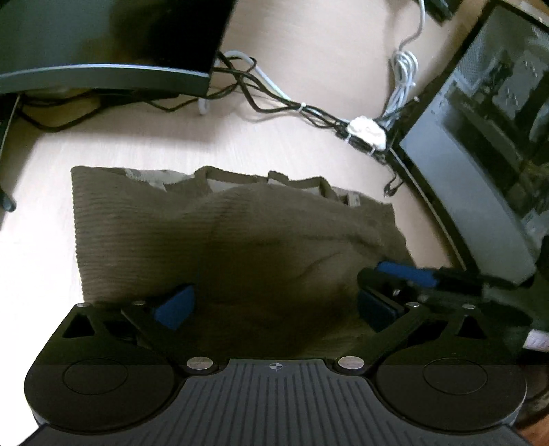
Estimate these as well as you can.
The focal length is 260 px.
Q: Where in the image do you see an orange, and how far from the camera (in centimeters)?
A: I don't see the orange anywhere in the frame.
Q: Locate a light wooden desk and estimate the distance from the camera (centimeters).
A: (308, 51), 32.9 centimetres
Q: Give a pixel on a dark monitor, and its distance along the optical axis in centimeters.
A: (103, 45), 9.9 centimetres
